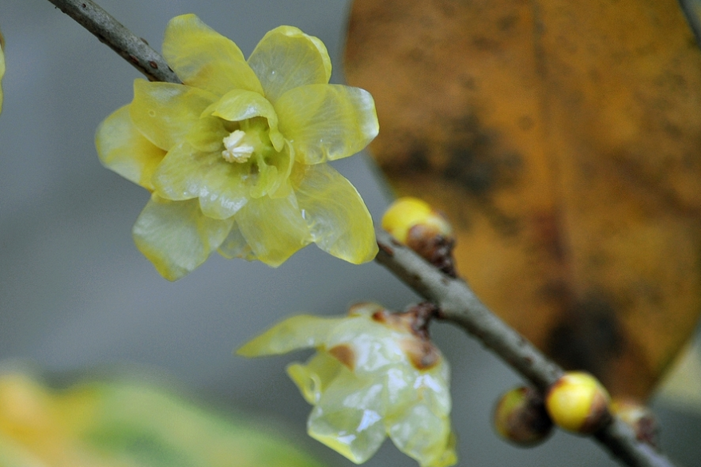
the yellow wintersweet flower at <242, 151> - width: 0.02 m.
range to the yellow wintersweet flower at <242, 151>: 0.08 m.
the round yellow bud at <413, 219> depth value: 0.09 m.
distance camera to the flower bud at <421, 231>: 0.09 m.
